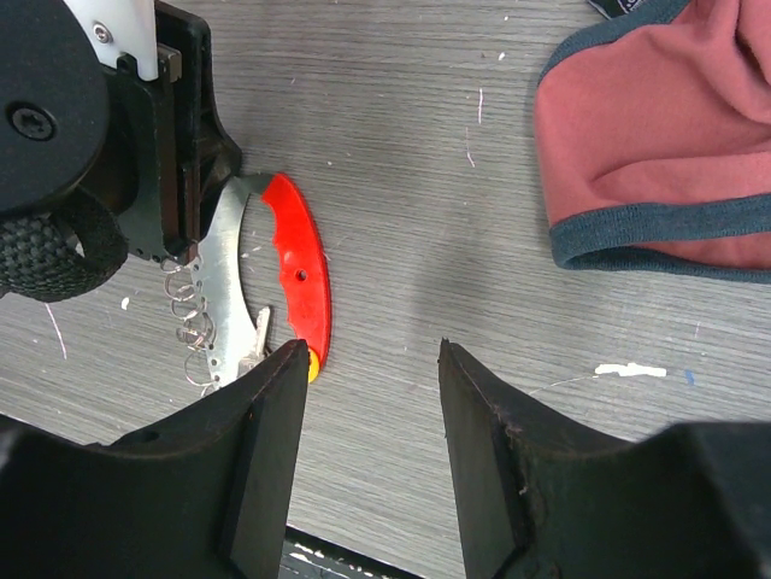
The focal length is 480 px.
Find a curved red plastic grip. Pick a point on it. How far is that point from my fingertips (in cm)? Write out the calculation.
Where the fingertips would meet: at (372, 351), depth ≈ 14.9 cm
Curved red plastic grip: at (304, 276), depth ≈ 27.5 cm
Forward = object depth − fingertip depth = 27.5 − 14.9 = 12.6 cm
Right of the fingertips ≈ -4.1 cm
Down from the fingertips ≈ -2.8 cm
Distance = √(forward² + right² + down²) = √(12.6² + (-4.1)² + (-2.8)²) = 13.5 cm
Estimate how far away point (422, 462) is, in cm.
26.8
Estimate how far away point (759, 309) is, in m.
0.211
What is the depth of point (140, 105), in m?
0.155
